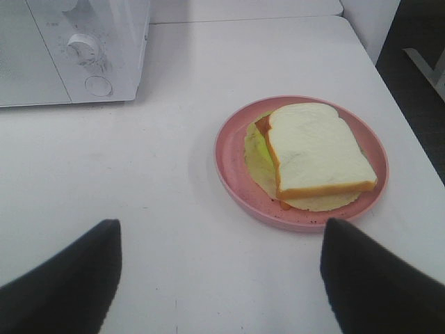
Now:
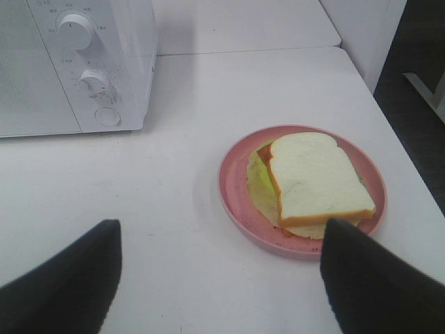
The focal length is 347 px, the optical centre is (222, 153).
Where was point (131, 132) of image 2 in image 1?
[124, 103]
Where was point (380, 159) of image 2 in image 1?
[382, 131]
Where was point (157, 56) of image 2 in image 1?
[150, 23]
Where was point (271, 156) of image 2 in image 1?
[270, 128]
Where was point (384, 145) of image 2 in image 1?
[386, 117]
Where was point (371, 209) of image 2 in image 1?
[372, 181]
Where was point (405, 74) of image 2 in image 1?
[405, 50]
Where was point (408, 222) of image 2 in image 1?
[409, 195]
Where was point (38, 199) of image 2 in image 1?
[27, 171]
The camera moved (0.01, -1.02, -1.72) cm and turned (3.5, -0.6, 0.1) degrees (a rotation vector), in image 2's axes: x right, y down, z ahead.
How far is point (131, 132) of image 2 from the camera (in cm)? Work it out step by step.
In image 1: (124, 103)
Lens distortion: small
Without the rotation = (124, 103) rotated by (-3.5, 0.6, -0.1) degrees = (129, 125)
Disparity in y = 125 - 132 = -7 px, too small to triangulate
Depth by eye ~ 56.0 cm
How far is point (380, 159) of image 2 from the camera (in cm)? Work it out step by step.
In image 1: (382, 131)
Lens distortion: small
Without the rotation = (382, 131) rotated by (-3.5, 0.6, -0.1) degrees = (386, 152)
Disparity in y = 152 - 159 = -7 px, too small to triangulate
Depth by eye ~ 50.5 cm
